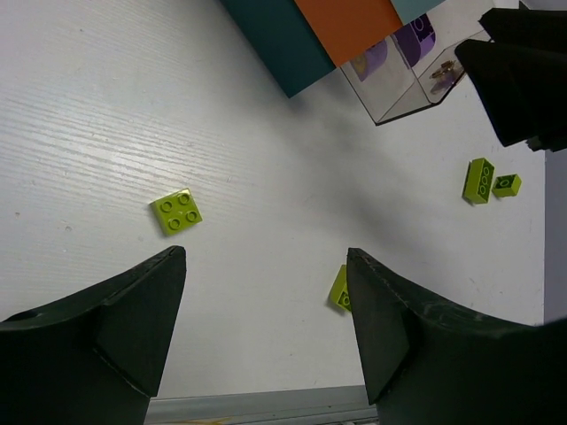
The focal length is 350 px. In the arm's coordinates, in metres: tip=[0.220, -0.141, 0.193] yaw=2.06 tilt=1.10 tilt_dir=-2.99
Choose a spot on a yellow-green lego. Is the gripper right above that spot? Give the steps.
Yellow-green lego: at (178, 212)
Going straight down, the gripper lands at: (158, 255)
Offset right in the picture ≈ 0.010 m
Offset up in the picture ≈ 0.036 m
Picture right, in the arm's axes = (cos(yaw), sin(yaw)) = (cos(2.06), sin(2.06)) = (-0.470, 0.883)
Picture up, in the arm's axes = (-sin(yaw), cos(yaw)) = (-0.883, -0.470)
Move = offset right × picture right + offset up × picture up = 0.010 × (-0.470, 0.883) + 0.036 × (-0.883, -0.470) = (-0.036, -0.008) m
New position = tip + move = (0.220, -0.141) + (-0.036, -0.008) = (0.184, -0.149) m
Distance to move = √((-0.036)² + (-0.008)²) = 0.037 m
Lined up (within 0.02 m)? 0.037 ≥ 0.02, so no
